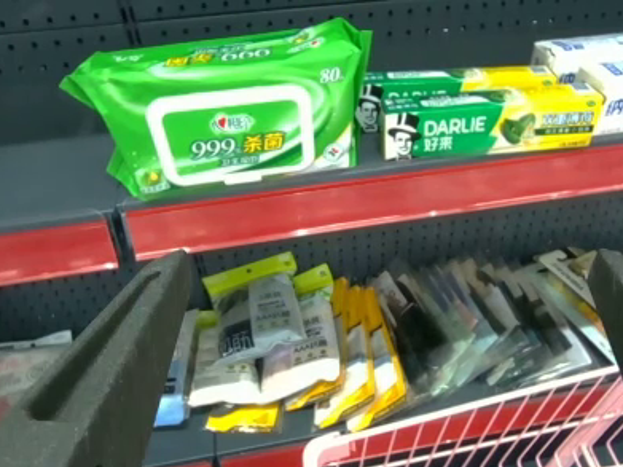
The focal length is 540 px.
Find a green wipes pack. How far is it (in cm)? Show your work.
Position in the image: (227, 110)
Edges: (109, 128), (358, 92)
Size in pixels = sqrt((358 - 109)^2 + (128 - 92)^2) = 252 px
True size: about 18.0 cm
Distance = focal length * true size / size in pixels = 540 * 18.0 / 252 = 38.6 cm
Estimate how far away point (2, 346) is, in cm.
82.8
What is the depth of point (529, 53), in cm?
65.6
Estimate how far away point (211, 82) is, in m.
0.365
